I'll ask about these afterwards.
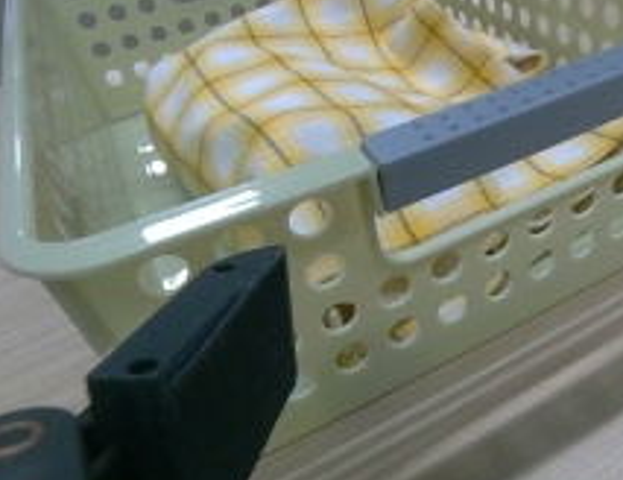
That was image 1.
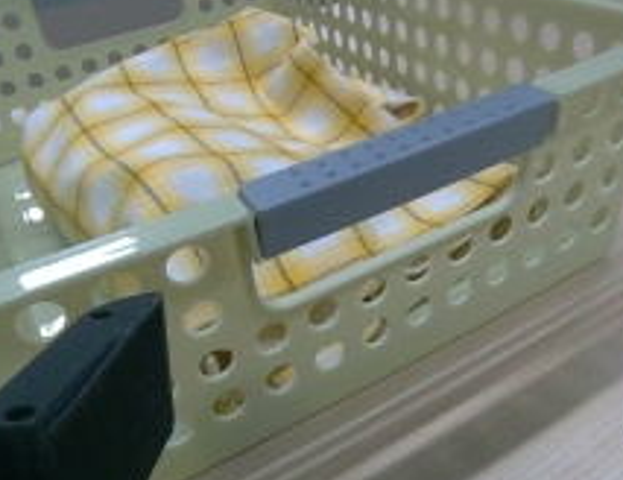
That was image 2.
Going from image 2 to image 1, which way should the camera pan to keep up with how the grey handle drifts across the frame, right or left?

right

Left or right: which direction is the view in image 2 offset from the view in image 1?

right

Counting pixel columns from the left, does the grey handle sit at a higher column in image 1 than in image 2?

yes

